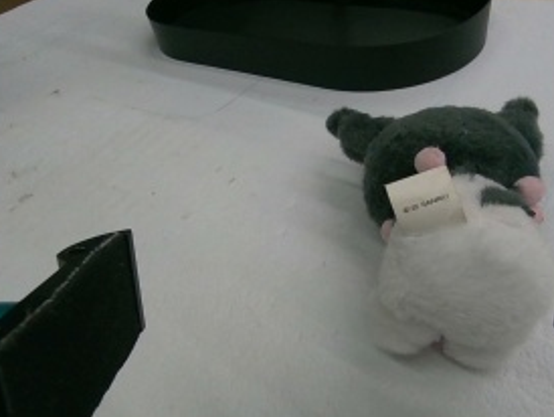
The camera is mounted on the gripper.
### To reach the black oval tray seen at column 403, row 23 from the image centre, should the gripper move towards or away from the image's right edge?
towards

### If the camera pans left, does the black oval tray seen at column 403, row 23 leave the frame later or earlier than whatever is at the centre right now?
earlier

